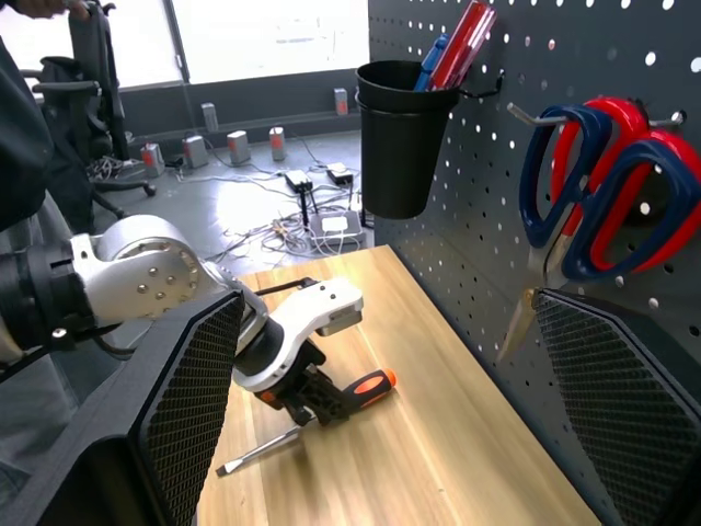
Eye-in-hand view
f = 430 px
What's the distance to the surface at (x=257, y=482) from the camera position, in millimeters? 363 millimeters.
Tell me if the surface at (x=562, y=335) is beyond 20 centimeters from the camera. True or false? False.
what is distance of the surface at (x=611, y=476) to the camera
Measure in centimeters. 7.7 centimeters.
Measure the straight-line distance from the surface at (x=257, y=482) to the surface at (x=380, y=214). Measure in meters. 0.259 meters.
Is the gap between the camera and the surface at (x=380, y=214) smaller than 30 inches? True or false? True.
